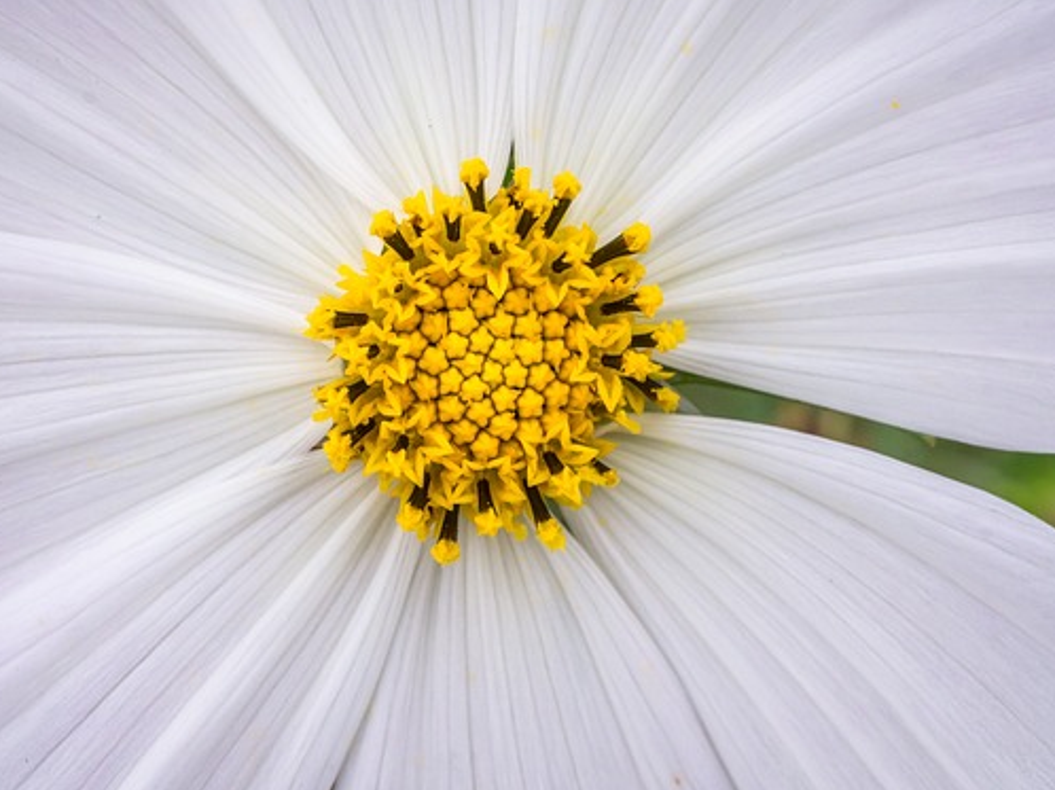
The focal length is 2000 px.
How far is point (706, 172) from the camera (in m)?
0.08
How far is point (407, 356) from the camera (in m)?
0.08
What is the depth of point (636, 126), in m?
0.08
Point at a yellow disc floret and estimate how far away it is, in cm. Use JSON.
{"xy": [490, 356], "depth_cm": 7.7}
